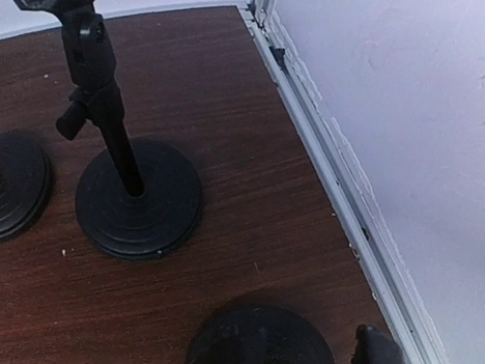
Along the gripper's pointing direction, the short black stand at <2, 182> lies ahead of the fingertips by 15 centimeters.
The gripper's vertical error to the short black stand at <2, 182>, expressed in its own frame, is 3 centimeters down.
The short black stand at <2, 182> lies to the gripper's left.
